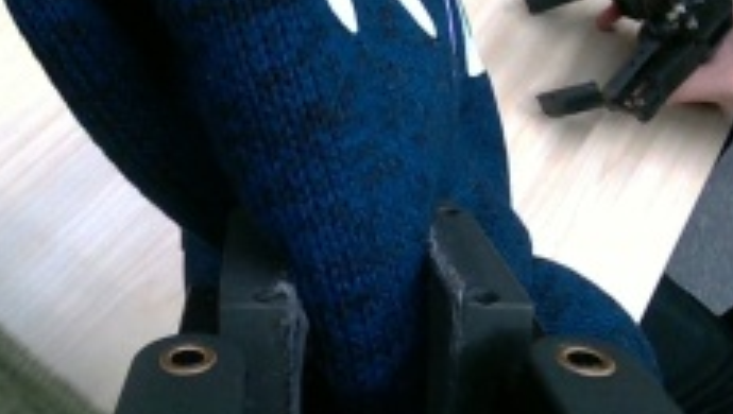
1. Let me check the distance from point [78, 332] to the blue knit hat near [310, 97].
32.6 cm
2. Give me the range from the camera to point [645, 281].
48.7 cm
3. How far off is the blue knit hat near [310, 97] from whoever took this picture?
8.2 cm
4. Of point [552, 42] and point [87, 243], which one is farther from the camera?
point [552, 42]
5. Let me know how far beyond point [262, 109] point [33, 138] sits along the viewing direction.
31.4 cm
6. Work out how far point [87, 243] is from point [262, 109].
33.5 cm
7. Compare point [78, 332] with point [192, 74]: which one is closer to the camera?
point [192, 74]
